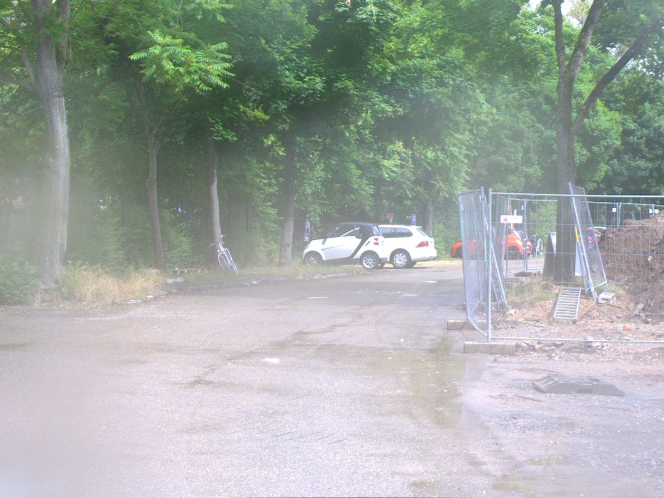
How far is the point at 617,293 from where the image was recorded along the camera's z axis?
83.6 ft

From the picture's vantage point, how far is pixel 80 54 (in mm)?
24850

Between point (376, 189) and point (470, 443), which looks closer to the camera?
point (470, 443)

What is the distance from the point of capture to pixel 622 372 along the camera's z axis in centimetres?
1605

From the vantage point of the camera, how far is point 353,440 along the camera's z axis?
36.8 feet

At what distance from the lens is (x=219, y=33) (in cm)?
2833

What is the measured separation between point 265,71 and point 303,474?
66.9ft

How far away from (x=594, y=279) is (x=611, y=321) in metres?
4.27

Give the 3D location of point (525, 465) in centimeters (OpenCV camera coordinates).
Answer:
(137, 152, 1010)

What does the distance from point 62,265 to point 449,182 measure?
3646 centimetres

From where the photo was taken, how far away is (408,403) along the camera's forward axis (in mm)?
13557

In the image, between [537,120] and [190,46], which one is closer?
[190,46]

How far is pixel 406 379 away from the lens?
50.3 feet

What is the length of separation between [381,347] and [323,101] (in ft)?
52.1

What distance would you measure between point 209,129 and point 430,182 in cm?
2788

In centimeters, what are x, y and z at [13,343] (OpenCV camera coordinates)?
(-433, 128, 1934)

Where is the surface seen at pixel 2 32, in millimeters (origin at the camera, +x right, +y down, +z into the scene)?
(-5571, -3628, 24089)

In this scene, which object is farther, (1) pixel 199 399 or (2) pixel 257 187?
(2) pixel 257 187

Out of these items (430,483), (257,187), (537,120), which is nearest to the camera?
(430,483)

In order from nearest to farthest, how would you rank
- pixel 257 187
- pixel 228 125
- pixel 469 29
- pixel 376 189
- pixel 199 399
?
1. pixel 199 399
2. pixel 469 29
3. pixel 228 125
4. pixel 257 187
5. pixel 376 189

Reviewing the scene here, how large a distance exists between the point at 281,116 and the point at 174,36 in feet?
44.8

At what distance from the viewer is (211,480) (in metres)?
9.27

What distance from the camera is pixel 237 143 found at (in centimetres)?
3593
